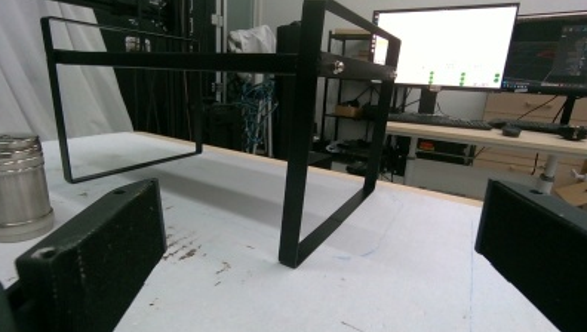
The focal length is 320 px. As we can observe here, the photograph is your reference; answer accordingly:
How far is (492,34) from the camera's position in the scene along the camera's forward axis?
135.3 cm

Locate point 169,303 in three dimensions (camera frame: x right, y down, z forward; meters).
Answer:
(-0.074, 0.082, 0.189)

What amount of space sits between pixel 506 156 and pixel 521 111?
29.9 centimetres

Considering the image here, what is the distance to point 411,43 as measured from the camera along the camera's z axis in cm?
151.7

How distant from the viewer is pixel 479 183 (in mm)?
1544

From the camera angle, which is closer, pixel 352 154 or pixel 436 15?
pixel 436 15

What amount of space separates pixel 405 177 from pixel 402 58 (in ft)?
1.944

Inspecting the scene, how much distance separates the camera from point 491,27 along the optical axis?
1.351 metres

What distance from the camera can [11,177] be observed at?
0.234m

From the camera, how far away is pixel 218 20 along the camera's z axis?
8.145 ft

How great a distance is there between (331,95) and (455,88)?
4.987 ft

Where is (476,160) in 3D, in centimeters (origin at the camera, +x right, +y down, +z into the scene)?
(125.6, -3.4, 221.8)

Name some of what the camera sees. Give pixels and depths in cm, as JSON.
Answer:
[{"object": "shaker", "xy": [12, 187], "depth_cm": 23.6}, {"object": "stand", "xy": [303, 132], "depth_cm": 20.7}]

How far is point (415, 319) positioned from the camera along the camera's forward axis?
7.40 inches

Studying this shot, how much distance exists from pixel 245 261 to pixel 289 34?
2.361 meters

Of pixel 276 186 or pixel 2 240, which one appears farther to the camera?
pixel 276 186

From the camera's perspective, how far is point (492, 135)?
3.752 ft

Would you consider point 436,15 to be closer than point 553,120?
Yes
